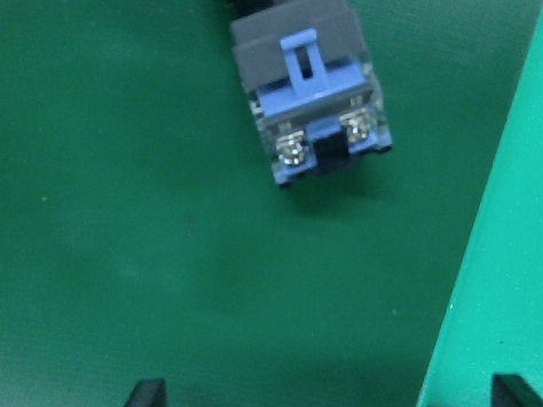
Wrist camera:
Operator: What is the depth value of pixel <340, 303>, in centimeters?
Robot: 16.5 cm
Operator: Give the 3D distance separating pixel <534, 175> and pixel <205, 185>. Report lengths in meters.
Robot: 0.152 m
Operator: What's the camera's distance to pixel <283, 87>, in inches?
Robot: 4.8 in
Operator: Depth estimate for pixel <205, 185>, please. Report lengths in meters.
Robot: 0.155 m
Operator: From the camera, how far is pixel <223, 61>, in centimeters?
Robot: 14.8 cm
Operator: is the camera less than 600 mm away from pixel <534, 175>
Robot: yes
